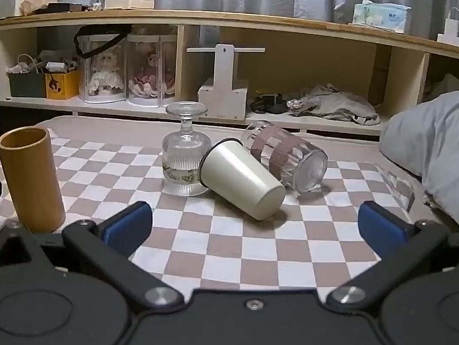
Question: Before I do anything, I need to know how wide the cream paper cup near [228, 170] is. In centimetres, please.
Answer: 6.6 cm

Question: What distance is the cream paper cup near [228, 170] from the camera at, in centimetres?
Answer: 41.1 cm

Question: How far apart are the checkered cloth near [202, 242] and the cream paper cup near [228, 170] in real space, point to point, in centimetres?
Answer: 10.1 cm

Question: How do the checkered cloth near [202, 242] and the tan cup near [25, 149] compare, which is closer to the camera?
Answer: The tan cup

